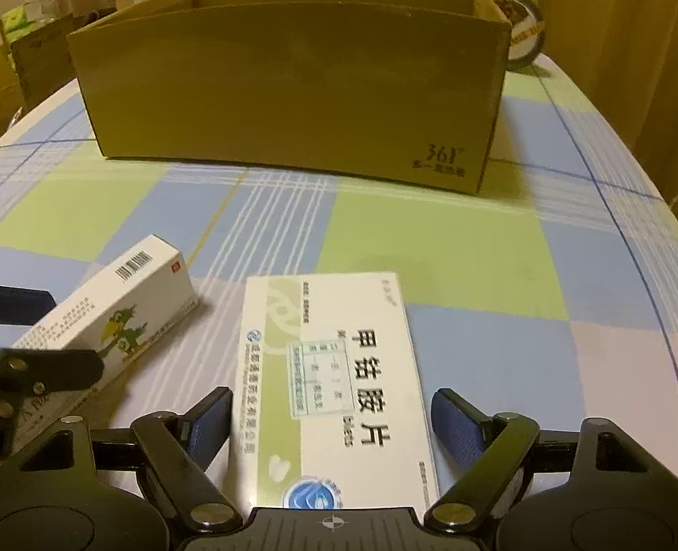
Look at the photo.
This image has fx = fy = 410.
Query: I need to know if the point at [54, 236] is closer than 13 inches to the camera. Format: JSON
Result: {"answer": true}
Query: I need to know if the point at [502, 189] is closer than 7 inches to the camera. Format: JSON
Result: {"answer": false}
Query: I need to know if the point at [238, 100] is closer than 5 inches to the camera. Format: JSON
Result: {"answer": false}
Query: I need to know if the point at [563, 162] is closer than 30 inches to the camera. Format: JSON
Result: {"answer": true}
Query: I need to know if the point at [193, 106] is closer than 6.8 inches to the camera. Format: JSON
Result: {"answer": false}
